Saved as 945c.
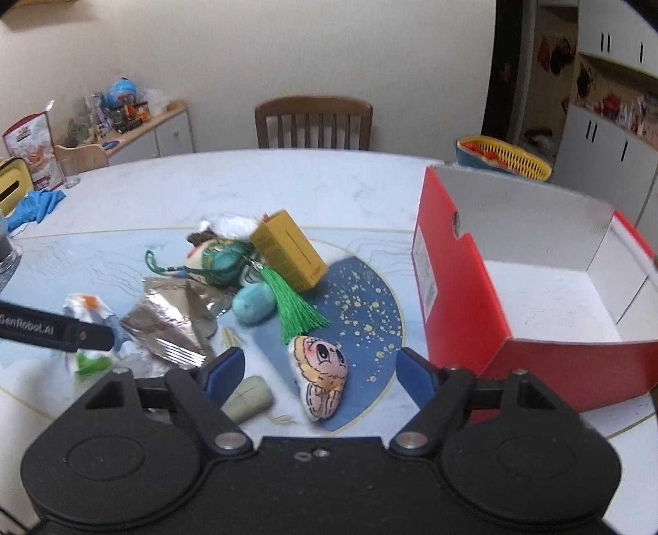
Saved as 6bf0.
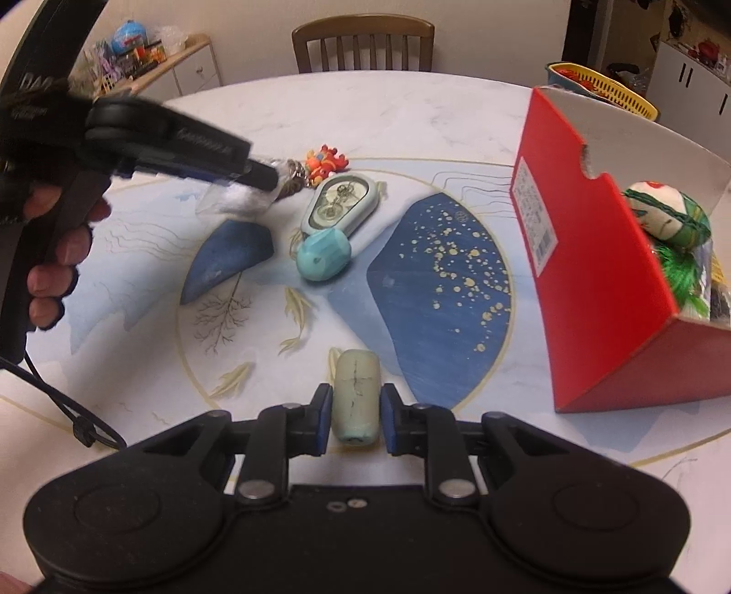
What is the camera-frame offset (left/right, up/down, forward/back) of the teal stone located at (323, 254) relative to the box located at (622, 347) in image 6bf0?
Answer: 5.4in to the left / 2.1in up / 4.3in forward
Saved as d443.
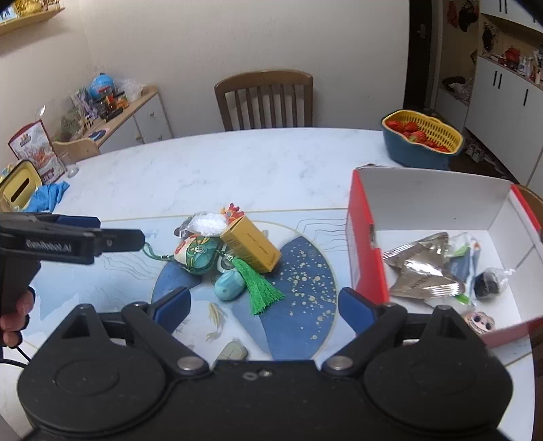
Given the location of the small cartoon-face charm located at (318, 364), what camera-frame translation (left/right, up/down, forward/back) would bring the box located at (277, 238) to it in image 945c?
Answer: 1.4in to the right / 3.6in down / 2.6in back
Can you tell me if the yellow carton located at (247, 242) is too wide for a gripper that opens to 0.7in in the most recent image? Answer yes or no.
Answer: yes
